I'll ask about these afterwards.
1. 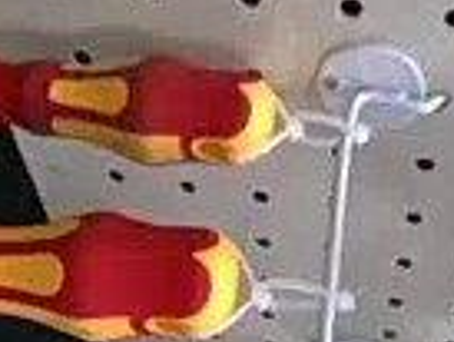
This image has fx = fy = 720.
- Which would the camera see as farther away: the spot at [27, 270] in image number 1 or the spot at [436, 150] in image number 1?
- The spot at [436, 150] in image number 1.
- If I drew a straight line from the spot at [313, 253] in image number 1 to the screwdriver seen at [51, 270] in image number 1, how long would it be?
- Approximately 14.3cm.
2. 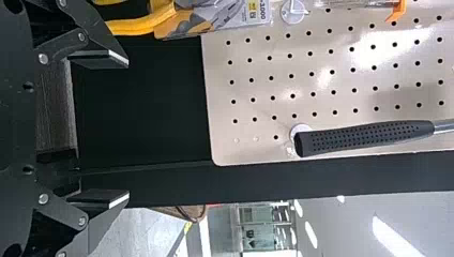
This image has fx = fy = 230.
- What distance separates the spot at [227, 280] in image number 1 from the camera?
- Approximately 17.4cm.
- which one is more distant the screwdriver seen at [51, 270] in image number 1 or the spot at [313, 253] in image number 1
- The spot at [313, 253] in image number 1.
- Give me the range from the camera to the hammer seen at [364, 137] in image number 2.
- Approximately 21.9cm.
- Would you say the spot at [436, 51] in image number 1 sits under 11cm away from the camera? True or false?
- False.
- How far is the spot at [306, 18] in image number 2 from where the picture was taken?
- Approximately 33.2cm.
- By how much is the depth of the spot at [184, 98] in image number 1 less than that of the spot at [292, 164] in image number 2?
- 16.9cm.
